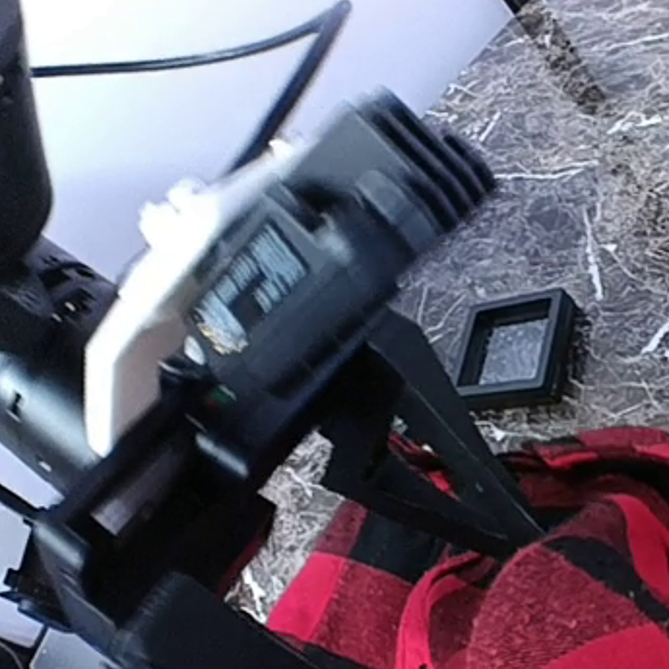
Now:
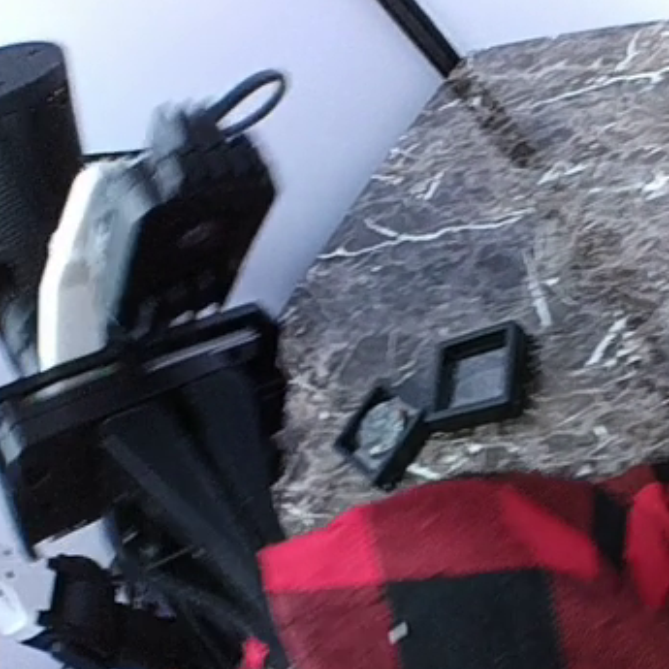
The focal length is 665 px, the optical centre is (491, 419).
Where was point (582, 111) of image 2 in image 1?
[664, 57]
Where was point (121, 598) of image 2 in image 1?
hidden
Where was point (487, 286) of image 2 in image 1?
[537, 244]
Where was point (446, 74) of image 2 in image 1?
[517, 9]
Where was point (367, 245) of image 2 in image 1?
hidden
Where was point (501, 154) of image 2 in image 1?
[568, 97]
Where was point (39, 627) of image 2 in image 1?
[6, 586]
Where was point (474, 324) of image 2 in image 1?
[516, 287]
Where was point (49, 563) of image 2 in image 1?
[24, 512]
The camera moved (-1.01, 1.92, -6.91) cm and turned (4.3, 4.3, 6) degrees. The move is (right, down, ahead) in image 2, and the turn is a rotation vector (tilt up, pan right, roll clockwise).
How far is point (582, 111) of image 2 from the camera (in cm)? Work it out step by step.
Match in image 1: (664, 57)
Lens distortion: too large to triangulate
Estimated depth ≈ 57.5 cm
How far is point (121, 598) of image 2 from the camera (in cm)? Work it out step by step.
Match in image 1: hidden, so can't triangulate
Estimated depth ≈ 48.4 cm
